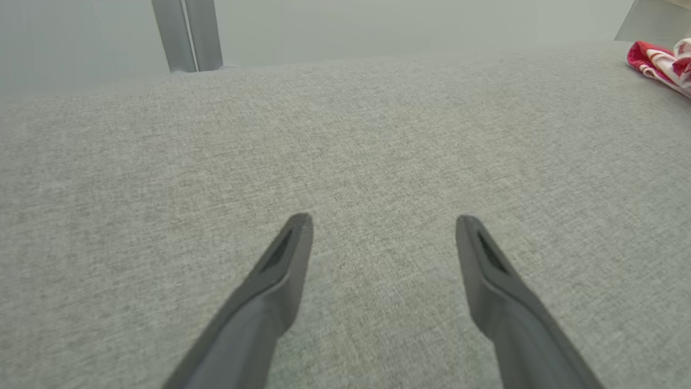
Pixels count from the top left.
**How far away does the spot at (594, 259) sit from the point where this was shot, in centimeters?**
13.5 centimeters from the camera.

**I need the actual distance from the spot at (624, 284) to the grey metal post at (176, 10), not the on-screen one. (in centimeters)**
Around 55.8 centimeters, point to point.

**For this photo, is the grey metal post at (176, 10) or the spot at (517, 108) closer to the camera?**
The spot at (517, 108) is the nearer one.

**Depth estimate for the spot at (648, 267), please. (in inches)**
It's about 5.3 inches away.

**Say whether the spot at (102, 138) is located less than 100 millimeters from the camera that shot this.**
no

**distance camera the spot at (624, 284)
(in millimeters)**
Looks like 127 millimeters.

